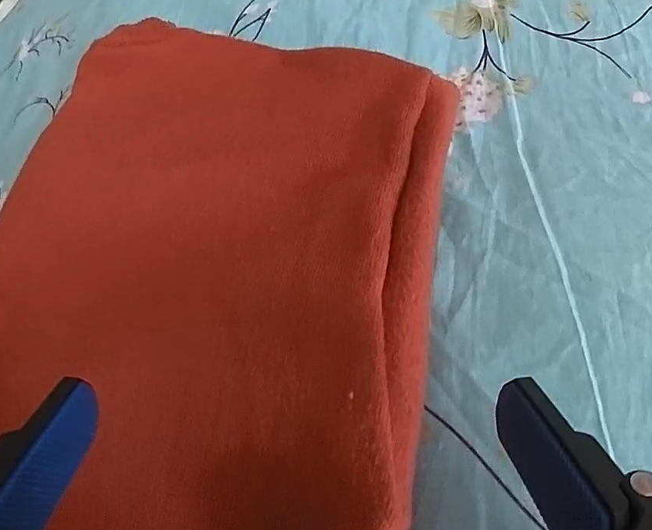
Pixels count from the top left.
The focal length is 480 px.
| pixel column 288, row 287 depth (from camera) (mm) | 168 |
| pixel column 11, row 482–the orange knit garment near column 207, row 292 distance (mm) | 116 |
| distance camera to pixel column 11, row 482 (mm) | 64 |
| pixel column 634, row 109 observed depth (mm) | 211 |
| proximity winner pixel column 306, row 277 vs pixel column 627, row 157 | pixel column 306, row 277 |
| camera-to-orange knit garment near column 207, row 292 distance (mm) | 176 |
| depth of pixel column 464, row 233 (mm) | 209 |
